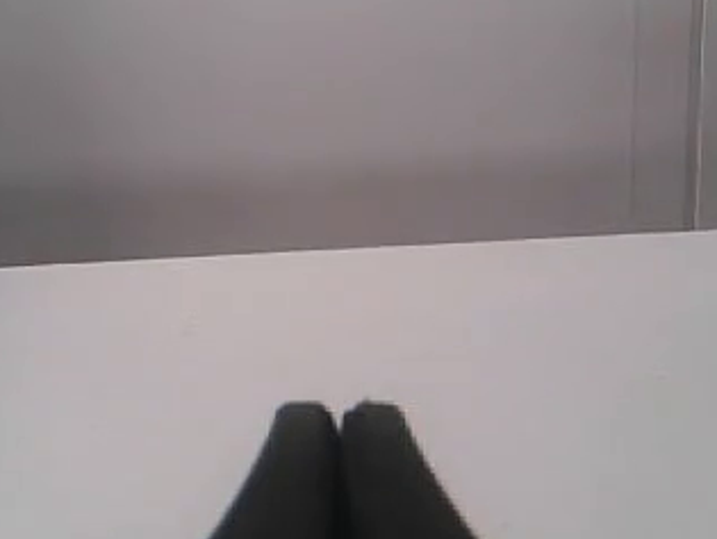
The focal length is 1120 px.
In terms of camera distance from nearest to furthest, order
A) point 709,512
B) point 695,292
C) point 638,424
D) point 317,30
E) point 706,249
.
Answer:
point 709,512 < point 638,424 < point 695,292 < point 706,249 < point 317,30

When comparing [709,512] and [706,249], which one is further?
[706,249]

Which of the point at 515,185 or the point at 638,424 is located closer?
the point at 638,424

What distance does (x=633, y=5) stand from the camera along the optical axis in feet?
3.201

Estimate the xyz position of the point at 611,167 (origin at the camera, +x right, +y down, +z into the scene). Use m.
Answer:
(0.231, -0.094, 1.031)

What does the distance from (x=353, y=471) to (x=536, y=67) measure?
931 millimetres

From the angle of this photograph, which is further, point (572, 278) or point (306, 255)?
point (306, 255)

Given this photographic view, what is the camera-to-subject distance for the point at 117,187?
1.046 meters

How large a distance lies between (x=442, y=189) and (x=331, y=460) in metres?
0.947

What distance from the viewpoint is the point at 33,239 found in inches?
42.04

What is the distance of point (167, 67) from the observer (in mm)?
1002

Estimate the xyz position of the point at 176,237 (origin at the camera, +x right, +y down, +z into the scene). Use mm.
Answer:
(-174, -30, 1063)

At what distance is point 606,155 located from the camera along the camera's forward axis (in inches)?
40.44

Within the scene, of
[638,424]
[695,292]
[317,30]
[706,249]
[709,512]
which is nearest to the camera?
[709,512]

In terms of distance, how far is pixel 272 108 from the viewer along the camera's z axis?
1.014 m

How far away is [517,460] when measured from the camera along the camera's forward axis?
522 mm

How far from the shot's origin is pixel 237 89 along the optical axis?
100.8 centimetres

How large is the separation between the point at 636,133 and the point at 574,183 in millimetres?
71

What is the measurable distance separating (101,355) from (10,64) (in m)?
0.462

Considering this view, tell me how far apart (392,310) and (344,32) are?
398 mm

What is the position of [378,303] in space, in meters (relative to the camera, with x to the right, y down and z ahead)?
(0.012, 0.020, 0.678)

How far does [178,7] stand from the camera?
3.218 feet

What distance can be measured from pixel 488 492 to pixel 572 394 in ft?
0.301
